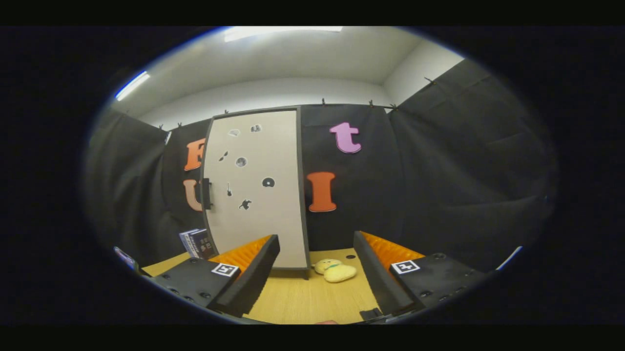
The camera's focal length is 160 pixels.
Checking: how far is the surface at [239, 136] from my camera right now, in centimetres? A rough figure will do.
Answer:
Maybe 55 centimetres.
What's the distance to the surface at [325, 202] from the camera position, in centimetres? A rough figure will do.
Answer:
About 102 centimetres from the camera.
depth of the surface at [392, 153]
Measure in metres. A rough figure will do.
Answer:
1.04 metres or so.
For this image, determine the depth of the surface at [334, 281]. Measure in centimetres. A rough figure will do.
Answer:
61 centimetres.
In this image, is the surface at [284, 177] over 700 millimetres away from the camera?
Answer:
no
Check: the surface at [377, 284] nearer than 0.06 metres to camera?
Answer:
no
